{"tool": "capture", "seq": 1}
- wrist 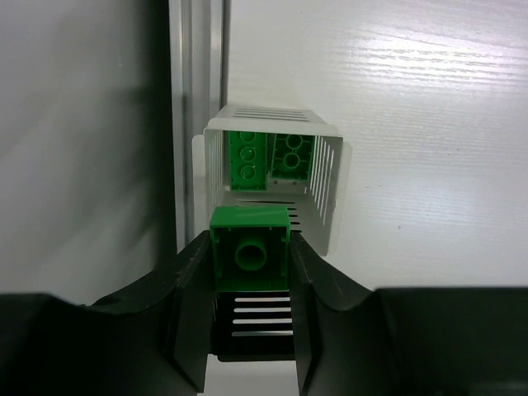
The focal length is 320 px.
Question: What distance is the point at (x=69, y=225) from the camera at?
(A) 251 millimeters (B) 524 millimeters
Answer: (A) 251 millimeters

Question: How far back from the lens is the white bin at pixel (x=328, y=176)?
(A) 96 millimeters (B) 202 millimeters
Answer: (B) 202 millimeters

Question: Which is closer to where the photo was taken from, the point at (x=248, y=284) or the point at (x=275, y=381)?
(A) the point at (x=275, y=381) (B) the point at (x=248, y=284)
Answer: (B) the point at (x=248, y=284)

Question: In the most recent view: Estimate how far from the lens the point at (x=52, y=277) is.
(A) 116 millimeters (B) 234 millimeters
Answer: (B) 234 millimeters

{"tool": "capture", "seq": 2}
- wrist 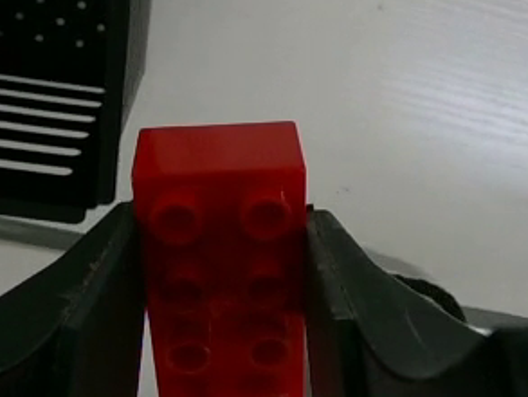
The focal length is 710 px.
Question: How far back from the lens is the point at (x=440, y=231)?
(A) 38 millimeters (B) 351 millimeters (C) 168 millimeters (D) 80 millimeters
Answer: (B) 351 millimeters

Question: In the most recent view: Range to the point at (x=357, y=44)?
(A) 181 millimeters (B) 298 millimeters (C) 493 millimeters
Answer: (B) 298 millimeters

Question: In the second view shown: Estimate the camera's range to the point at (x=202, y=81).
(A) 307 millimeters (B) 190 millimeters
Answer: (A) 307 millimeters

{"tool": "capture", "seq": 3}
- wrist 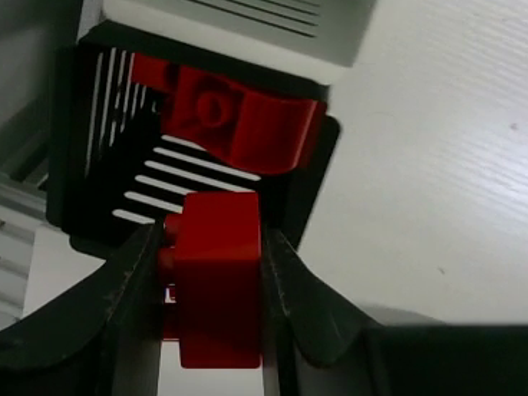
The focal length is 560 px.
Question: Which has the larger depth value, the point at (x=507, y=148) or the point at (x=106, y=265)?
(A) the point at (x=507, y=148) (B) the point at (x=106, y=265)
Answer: (A) the point at (x=507, y=148)

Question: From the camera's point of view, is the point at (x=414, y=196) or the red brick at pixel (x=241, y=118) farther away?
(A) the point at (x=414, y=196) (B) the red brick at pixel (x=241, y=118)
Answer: (A) the point at (x=414, y=196)

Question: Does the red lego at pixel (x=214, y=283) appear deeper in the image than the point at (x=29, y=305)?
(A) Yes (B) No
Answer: (B) No

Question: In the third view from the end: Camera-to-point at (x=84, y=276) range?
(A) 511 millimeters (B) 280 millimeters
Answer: (B) 280 millimeters

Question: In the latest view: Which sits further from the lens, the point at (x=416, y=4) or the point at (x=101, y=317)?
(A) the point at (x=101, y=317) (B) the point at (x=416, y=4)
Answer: (B) the point at (x=416, y=4)

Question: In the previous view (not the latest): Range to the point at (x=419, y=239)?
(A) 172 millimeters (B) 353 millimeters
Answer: (B) 353 millimeters

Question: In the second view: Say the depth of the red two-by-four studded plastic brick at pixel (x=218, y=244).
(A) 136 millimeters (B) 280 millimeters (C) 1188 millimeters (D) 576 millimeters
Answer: (A) 136 millimeters

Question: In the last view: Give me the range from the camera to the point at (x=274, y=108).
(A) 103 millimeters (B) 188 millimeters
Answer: (B) 188 millimeters

